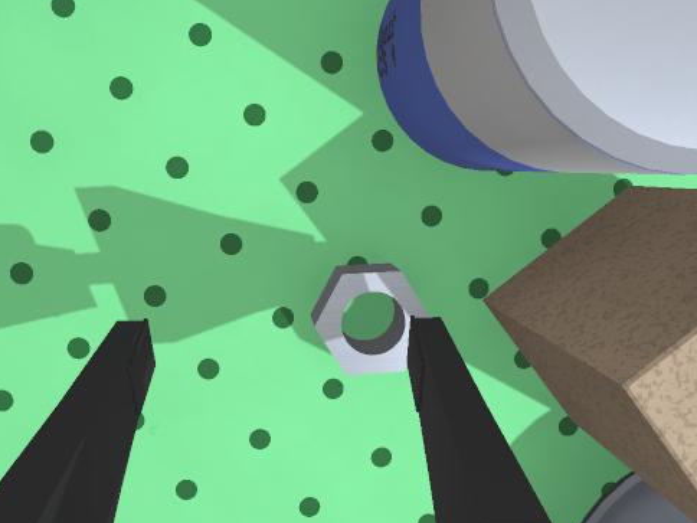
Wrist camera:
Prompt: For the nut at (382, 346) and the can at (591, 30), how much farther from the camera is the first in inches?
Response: 4.2

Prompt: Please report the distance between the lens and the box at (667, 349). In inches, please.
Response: 5.4

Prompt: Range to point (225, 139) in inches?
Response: 7.9

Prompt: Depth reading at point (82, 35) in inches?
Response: 7.5

